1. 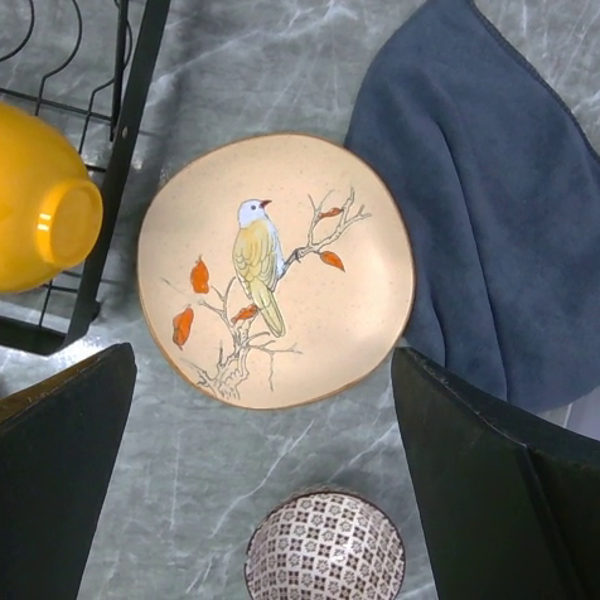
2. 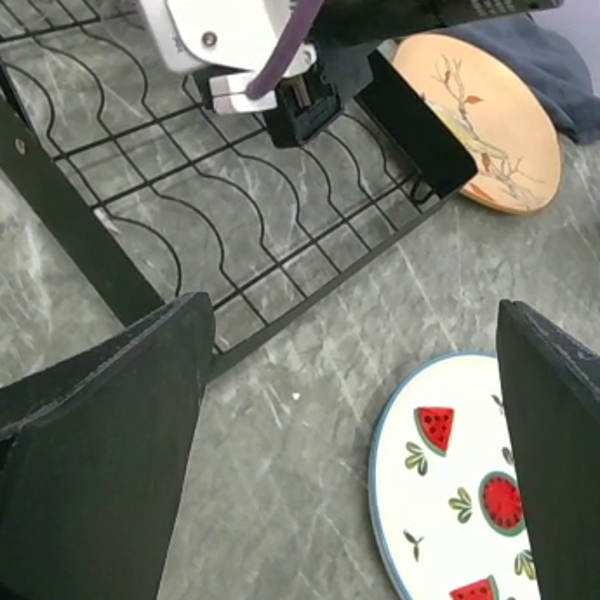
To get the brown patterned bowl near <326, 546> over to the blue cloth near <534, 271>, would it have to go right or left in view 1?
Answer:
right
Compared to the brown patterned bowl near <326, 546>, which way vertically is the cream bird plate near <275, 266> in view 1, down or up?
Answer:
up
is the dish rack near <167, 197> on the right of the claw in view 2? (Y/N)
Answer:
N
